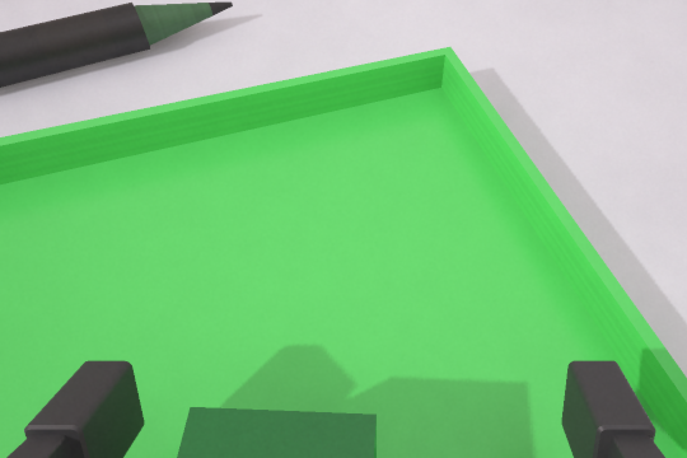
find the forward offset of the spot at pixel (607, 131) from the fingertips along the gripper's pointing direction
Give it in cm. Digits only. 10.9
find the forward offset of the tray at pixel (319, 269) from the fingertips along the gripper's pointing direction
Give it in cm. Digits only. 5.2
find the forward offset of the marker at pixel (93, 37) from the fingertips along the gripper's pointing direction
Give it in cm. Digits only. 11.9
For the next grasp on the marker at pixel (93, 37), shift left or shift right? left
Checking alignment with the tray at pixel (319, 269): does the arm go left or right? left
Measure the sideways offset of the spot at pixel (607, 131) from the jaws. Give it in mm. right 80
